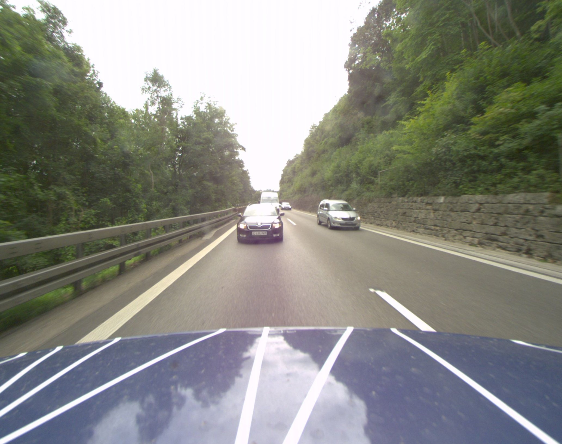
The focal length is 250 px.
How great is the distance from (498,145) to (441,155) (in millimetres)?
1921

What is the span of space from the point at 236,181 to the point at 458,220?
6015cm

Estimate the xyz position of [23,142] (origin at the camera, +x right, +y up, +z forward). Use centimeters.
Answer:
(-1016, 312, 899)

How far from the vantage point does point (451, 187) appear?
9967 millimetres

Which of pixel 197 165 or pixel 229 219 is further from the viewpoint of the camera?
pixel 197 165

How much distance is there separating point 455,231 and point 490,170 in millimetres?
2273

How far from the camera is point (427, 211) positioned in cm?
1093

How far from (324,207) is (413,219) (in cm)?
601

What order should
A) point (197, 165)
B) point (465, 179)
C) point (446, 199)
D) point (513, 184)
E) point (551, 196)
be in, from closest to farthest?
point (551, 196) < point (513, 184) < point (465, 179) < point (446, 199) < point (197, 165)

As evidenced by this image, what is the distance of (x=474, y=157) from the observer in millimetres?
8950

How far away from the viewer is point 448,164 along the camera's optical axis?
9.93 m

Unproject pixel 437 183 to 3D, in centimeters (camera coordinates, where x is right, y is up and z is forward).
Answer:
(671, 168, 1102)

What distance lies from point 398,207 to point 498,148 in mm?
4856

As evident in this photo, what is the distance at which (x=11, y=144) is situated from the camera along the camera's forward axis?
339 inches

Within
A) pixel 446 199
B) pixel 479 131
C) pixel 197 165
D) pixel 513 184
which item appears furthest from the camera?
pixel 197 165

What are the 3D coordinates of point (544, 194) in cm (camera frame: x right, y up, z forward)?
(687, 75, 687)

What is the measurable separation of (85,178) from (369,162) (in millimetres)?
19104

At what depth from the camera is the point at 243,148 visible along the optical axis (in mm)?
40473

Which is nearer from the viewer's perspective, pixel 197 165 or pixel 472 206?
pixel 472 206

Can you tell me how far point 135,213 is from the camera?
1325cm

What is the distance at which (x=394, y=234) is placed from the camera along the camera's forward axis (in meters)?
11.9

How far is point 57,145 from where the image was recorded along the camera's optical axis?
12450 mm

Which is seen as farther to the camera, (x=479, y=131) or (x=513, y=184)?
(x=479, y=131)
